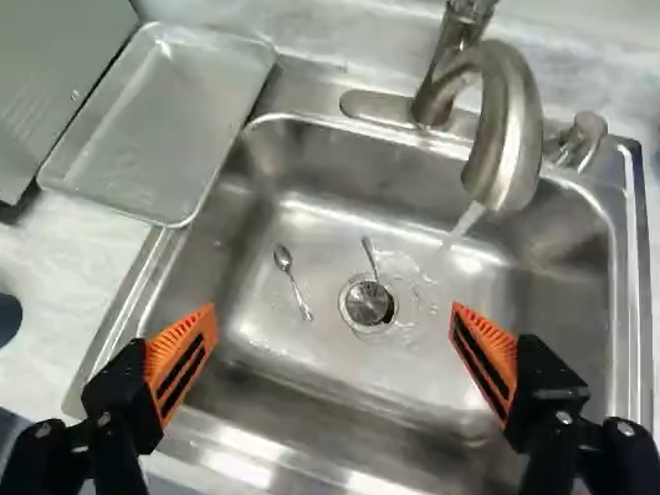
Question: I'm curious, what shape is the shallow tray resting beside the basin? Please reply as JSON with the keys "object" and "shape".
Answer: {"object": "tray", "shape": "rectangle with rounded corners"}

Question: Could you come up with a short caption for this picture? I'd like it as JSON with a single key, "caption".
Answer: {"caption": "A two-fingered gripper hovers over a stainless steel sink"}

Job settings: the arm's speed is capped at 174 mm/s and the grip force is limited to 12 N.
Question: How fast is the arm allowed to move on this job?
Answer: Up to 174 mm/s

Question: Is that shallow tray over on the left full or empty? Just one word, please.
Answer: Empty

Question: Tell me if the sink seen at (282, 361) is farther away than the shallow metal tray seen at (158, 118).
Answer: Yes

